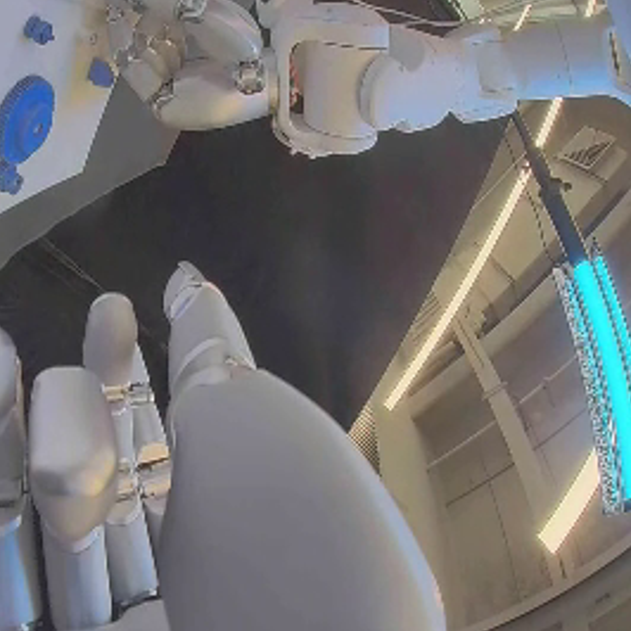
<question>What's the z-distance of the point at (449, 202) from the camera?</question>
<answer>140.8 cm or so.</answer>
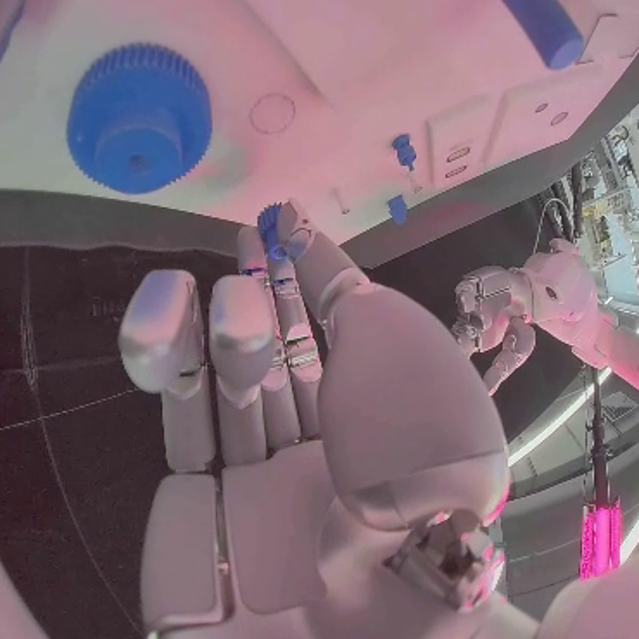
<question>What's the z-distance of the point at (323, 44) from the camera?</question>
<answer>6.2 cm or so.</answer>
